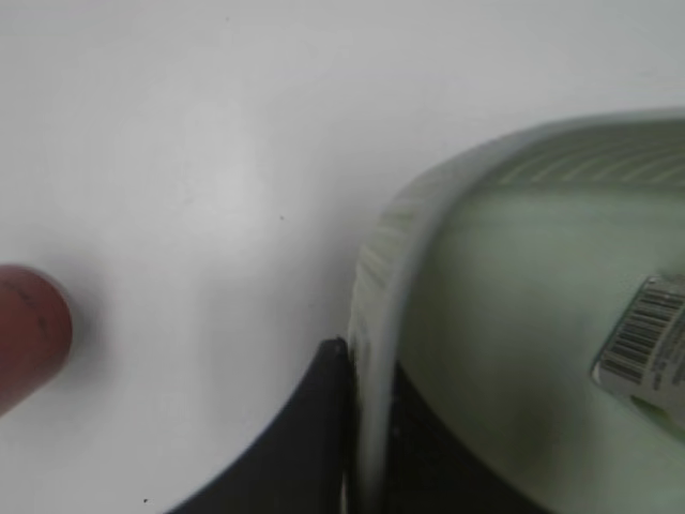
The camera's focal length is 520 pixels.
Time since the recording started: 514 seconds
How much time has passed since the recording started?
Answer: 514 seconds
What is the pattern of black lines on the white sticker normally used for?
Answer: It is normally scanned to identify a product, such as at a checkout.
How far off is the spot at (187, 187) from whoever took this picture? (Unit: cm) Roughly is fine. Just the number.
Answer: 25
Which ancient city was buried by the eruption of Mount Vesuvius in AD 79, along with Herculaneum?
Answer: Pompeii
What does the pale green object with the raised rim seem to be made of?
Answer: It seems to be made of smooth plastic.
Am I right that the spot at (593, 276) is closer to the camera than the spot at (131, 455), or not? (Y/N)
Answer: Y
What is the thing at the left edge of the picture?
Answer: It is a reddish-brown object with a rounded end, only partly in view.
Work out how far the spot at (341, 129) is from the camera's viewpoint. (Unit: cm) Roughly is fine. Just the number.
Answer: 25
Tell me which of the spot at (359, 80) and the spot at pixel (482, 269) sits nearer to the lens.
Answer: spot at pixel (482, 269)
